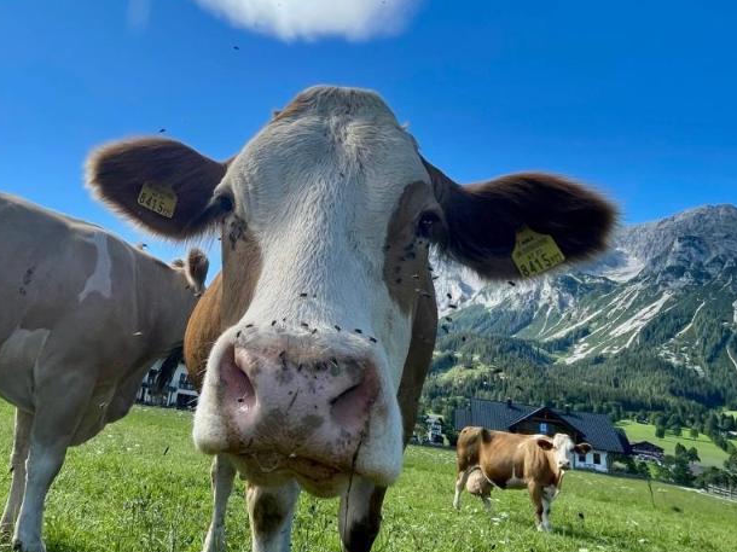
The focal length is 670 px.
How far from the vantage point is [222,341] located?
2.35 meters

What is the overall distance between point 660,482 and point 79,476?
7957 centimetres

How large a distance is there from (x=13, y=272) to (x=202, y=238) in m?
1.58

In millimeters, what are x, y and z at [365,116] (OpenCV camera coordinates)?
(-25, -905, 3801)

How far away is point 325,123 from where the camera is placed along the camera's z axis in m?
3.61

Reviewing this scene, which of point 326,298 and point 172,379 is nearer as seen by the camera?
point 326,298

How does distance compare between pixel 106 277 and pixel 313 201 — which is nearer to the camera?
pixel 313 201

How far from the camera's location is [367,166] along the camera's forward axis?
3382 mm

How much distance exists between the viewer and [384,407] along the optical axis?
2347 mm

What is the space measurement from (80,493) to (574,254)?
6517 mm

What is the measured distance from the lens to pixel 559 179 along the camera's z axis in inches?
172

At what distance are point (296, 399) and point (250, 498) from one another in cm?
186

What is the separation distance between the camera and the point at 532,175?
4392 mm

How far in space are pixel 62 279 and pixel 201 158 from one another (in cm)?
164

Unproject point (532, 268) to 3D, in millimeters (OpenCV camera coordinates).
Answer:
(979, -61, 4435)

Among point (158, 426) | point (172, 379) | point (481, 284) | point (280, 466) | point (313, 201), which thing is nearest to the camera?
point (280, 466)

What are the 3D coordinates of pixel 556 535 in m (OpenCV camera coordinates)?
(3.11, 4.43, 12.97)

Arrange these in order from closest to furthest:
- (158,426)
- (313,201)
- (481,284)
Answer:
(313,201)
(481,284)
(158,426)

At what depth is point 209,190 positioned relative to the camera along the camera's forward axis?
4.56 meters

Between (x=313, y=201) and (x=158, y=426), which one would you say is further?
(x=158, y=426)

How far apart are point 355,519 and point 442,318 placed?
1.58 meters

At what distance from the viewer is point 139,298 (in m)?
5.86

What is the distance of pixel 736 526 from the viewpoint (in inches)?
1041
